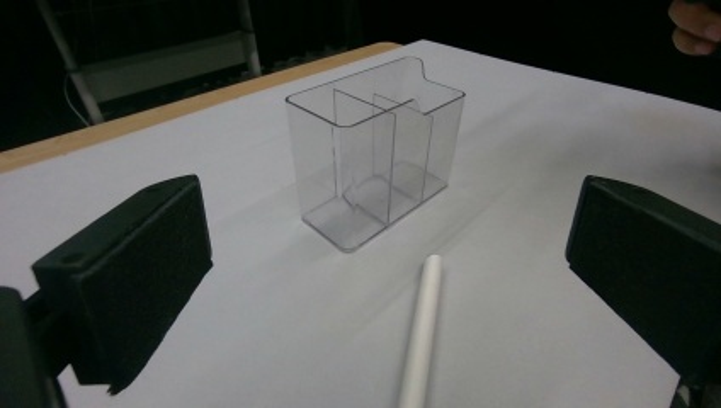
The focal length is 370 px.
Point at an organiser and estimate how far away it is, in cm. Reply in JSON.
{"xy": [374, 123], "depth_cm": 21.9}
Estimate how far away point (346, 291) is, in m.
0.241
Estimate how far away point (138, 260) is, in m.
0.063
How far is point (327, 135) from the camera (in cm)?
21.8
